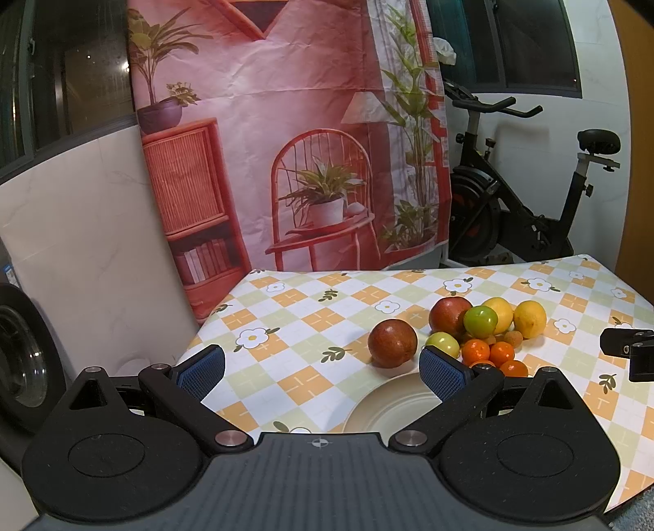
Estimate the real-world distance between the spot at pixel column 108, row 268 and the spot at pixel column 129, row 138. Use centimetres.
35.8 cm.
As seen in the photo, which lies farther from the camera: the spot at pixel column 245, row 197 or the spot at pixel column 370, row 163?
The spot at pixel column 370, row 163.
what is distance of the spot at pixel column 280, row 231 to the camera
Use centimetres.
77.0 cm.
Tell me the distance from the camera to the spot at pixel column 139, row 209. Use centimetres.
70.0 cm.
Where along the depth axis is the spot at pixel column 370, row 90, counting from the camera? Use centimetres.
77.5 cm.
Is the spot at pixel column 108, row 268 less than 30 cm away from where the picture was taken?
No.
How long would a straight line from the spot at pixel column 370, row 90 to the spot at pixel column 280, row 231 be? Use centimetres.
49.7 cm.
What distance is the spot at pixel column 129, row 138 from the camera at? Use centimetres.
60.8 cm.
